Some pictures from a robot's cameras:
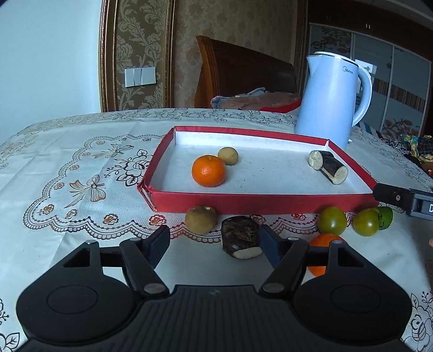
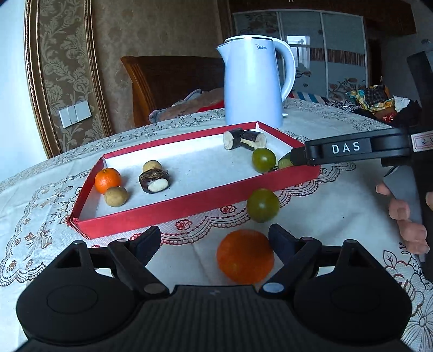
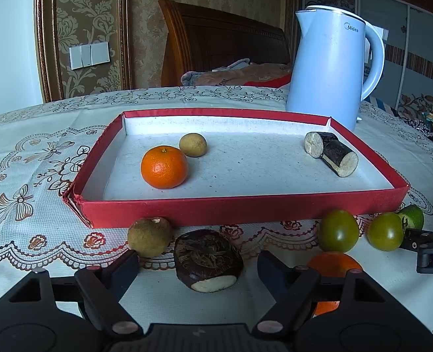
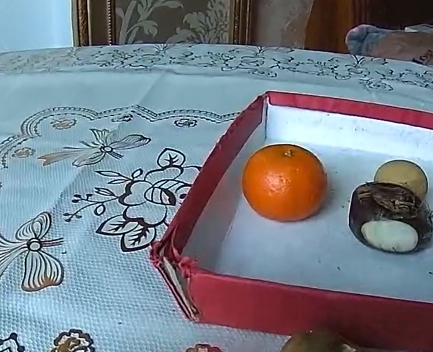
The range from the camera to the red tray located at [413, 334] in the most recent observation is sixteen centimetres.
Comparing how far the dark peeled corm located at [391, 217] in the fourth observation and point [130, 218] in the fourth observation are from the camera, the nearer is the dark peeled corm located at [391, 217] in the fourth observation.
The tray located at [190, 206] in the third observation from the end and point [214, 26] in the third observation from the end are two hundred eighty-two centimetres apart.
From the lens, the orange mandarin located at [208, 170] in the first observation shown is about twenty-four centimetres away.
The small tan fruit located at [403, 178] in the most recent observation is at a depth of twenty-five centimetres.
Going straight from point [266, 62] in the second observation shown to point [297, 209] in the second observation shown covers thirty-six centimetres.
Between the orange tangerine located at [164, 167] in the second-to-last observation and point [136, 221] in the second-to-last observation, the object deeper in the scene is the orange tangerine located at [164, 167] in the second-to-last observation.
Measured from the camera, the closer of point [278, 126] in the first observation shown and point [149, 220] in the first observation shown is point [149, 220] in the first observation shown.
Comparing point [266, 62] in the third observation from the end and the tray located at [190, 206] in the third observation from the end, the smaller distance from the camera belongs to the tray located at [190, 206] in the third observation from the end.
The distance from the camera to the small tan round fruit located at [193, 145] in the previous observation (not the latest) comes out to twenty-seven centimetres.
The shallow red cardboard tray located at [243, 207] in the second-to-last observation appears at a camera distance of eighteen centimetres.
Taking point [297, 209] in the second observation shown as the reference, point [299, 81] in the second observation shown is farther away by two hundred eighty-five centimetres.
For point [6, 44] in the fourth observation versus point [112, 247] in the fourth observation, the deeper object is point [6, 44] in the fourth observation.
